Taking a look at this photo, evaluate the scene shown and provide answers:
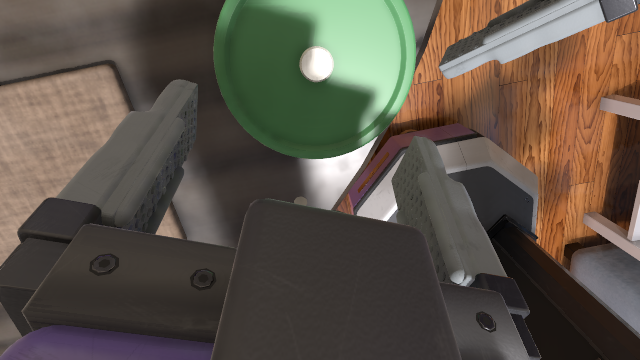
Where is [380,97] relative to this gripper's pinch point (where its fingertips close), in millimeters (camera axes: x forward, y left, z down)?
(13, -37, -21)

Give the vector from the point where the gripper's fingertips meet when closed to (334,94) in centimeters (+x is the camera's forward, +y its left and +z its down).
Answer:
(1.1, -1.4, -2.2)

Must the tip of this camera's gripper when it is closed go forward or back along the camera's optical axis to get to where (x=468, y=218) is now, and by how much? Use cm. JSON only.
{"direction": "back", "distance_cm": 3.8}

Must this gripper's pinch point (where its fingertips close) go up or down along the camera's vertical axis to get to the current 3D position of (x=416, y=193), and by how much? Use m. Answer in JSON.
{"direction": "down", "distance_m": 0.025}

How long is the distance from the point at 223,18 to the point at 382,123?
8.8cm

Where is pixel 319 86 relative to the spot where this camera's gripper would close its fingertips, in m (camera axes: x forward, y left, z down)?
(0.009, -0.007, -0.025)

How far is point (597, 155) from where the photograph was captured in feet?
3.66

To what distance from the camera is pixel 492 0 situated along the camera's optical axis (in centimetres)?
91.1

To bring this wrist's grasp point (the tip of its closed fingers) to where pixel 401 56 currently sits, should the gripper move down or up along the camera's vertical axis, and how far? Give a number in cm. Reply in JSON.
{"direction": "up", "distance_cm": 3.9}

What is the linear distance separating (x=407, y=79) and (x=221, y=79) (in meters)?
0.09

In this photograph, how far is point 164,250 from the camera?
69mm

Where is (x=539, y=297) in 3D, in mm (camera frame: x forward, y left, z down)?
(710, -452, 242)

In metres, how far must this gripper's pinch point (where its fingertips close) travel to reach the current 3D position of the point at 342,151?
0.03

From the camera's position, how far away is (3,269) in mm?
68

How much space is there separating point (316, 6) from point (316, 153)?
0.07 m

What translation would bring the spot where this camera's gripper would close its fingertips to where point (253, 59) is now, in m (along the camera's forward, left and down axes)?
(0.002, 0.024, -0.036)

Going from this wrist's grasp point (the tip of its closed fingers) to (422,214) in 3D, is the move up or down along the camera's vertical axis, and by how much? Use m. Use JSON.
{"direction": "down", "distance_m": 0.033}

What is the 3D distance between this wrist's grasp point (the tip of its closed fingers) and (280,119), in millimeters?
22

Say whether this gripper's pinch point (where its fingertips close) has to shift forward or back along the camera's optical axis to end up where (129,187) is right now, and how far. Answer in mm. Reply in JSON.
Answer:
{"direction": "back", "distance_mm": 66}

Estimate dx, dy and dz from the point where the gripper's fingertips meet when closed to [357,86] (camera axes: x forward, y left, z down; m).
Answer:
(0.010, -0.025, -0.026)
